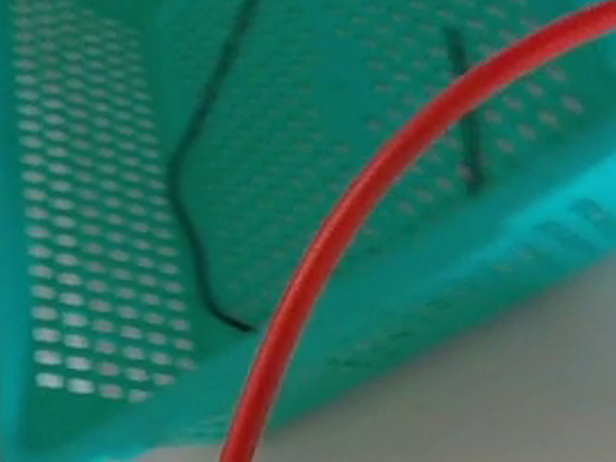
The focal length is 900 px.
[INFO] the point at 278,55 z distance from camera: 46 centimeters.
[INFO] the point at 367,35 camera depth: 42 centimeters.
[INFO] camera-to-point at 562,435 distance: 30 centimeters.
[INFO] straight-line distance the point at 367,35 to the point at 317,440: 19 centimeters.
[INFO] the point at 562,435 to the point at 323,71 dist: 21 centimeters.
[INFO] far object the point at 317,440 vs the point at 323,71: The point at 323,71.
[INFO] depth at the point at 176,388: 26 centimeters.
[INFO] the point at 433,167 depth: 37 centimeters.
